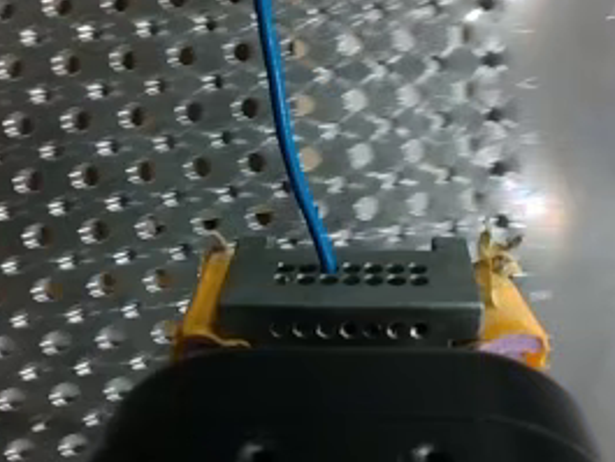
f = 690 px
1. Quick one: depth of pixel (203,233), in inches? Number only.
10.4
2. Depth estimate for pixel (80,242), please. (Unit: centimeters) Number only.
26.3
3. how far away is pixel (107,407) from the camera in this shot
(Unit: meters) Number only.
0.270
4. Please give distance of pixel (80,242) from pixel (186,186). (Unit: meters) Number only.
0.044
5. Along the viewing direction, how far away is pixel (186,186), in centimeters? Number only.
26.1
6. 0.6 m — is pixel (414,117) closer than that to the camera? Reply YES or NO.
YES.
